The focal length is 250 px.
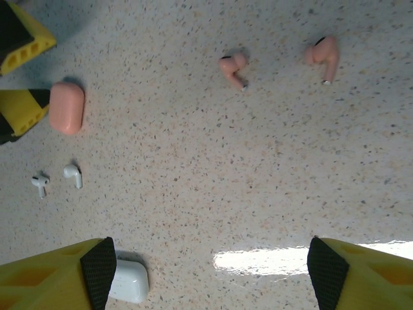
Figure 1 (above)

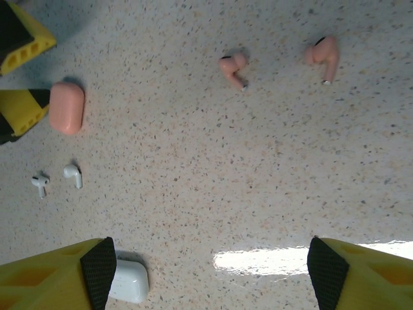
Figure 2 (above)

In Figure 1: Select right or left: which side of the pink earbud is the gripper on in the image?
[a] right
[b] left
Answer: b
